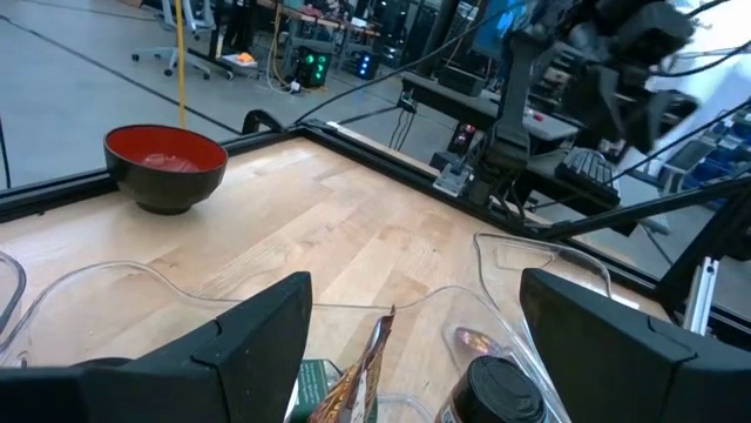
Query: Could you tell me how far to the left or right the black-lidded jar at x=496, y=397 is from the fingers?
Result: 0.05 metres to the right
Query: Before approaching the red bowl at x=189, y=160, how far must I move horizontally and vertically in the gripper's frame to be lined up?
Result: 0.23 metres to the left, then 0.03 metres down
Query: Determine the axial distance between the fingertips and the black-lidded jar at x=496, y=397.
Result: 0.05 metres
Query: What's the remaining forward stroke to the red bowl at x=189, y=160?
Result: 0.33 metres
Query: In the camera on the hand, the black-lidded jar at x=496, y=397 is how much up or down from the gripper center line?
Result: 0.10 metres down
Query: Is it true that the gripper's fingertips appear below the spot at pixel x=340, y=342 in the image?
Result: no
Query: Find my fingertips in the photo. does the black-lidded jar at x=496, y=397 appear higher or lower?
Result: lower
